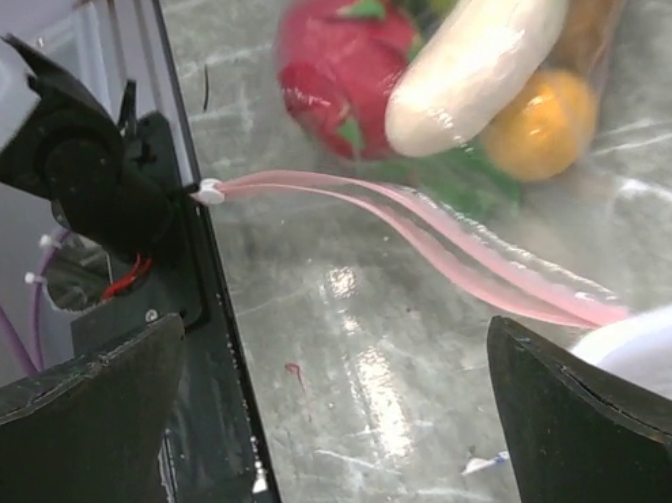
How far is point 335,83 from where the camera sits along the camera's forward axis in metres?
0.30

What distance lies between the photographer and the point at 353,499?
0.990ft

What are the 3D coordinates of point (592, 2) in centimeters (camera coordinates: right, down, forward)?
(14.7, -14.3, 30.2)

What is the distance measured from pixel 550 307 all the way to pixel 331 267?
0.14 m

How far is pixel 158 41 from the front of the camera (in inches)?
19.96

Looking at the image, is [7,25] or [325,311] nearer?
[325,311]

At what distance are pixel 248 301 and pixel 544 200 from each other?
20.6 centimetres

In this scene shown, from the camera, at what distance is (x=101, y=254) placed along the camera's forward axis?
0.43m

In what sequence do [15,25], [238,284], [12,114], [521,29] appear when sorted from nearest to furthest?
1. [521,29]
2. [12,114]
3. [238,284]
4. [15,25]

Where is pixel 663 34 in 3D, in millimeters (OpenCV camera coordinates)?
(207, -137, 332)

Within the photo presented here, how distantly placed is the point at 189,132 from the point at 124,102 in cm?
7.8

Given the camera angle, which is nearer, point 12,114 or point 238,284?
point 12,114

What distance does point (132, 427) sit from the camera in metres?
0.12

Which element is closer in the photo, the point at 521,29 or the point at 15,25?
the point at 521,29

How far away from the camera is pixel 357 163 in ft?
1.15

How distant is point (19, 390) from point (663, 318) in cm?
19.4

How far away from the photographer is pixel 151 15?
52.5 centimetres

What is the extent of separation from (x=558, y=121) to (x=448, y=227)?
0.303ft

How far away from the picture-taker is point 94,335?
40.3cm

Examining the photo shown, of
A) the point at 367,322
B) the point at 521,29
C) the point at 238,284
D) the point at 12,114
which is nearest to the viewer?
the point at 521,29

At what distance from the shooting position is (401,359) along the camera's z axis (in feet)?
1.05

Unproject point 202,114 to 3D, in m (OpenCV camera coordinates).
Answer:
(-0.112, -0.114, 0.454)

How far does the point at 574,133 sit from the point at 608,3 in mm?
103
